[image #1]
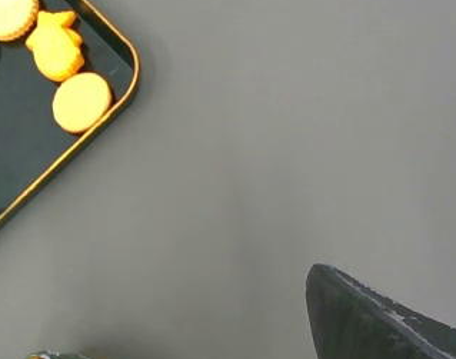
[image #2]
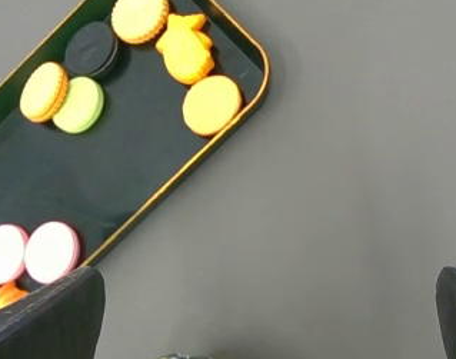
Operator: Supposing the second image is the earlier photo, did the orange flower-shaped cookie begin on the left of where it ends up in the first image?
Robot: No
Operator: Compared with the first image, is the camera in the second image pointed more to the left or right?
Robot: Left
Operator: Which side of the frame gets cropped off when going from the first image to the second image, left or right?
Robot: Right
